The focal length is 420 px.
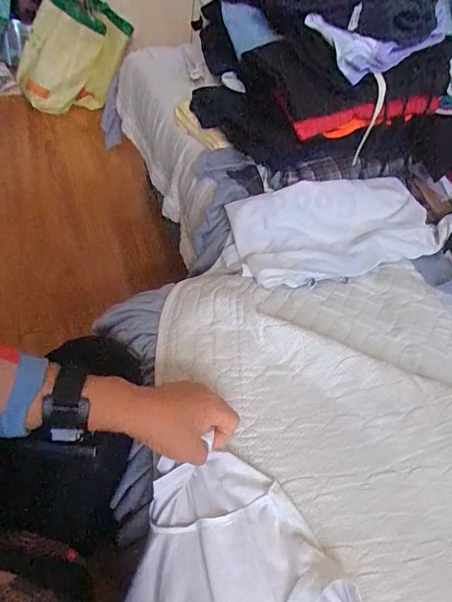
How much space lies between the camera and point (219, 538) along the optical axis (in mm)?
365

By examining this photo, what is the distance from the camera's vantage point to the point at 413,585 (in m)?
0.365

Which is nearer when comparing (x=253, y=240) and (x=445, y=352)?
(x=445, y=352)

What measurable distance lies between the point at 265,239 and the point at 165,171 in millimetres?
479

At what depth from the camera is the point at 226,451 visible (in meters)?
0.423

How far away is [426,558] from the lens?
1.260 ft

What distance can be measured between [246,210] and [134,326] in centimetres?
27.4

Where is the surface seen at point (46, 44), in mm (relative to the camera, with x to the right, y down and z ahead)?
(-701, -982, 1815)

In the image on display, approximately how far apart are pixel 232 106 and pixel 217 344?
0.550 meters

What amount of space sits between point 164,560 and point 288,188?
1.797ft

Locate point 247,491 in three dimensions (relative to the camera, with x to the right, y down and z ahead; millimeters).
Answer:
(21, 188, 394)

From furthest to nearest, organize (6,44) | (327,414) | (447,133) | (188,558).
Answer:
(6,44) > (447,133) > (327,414) > (188,558)

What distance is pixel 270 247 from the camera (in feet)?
2.171

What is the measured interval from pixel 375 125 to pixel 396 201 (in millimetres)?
120

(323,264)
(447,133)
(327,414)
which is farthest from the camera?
(447,133)

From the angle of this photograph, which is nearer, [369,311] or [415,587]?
[415,587]

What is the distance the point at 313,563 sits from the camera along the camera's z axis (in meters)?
0.351

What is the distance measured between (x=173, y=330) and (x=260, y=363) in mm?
115

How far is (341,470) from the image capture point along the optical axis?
43.3 cm

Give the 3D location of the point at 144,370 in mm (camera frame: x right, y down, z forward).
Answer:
(-98, 86, 506)

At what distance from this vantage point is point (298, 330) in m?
0.531

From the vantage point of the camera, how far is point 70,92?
192.6cm

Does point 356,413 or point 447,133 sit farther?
point 447,133
